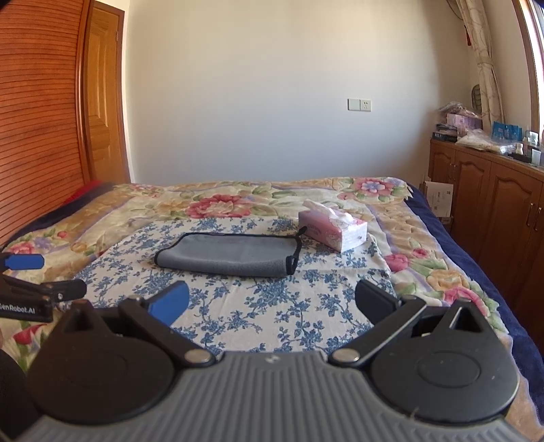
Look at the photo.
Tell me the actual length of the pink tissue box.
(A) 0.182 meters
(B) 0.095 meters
(A) 0.182 meters
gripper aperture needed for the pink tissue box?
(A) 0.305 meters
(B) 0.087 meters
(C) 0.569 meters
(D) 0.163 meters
(B) 0.087 meters
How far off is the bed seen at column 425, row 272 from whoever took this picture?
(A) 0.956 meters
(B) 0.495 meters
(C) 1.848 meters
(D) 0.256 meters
(B) 0.495 meters
